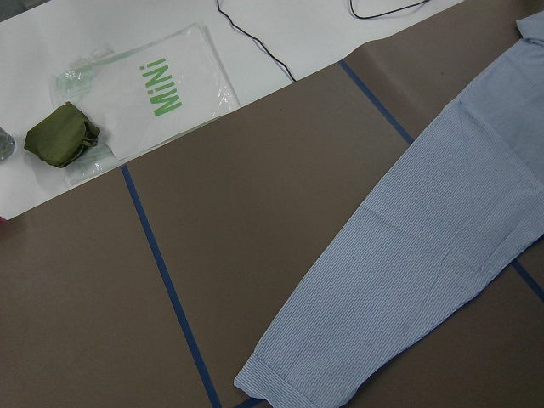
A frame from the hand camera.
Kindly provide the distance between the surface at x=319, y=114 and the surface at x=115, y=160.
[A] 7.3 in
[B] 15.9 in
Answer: [B]
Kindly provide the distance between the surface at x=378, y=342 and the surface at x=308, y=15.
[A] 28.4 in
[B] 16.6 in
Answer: [A]
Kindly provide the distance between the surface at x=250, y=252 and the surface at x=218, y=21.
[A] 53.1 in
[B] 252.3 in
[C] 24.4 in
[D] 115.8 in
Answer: [C]
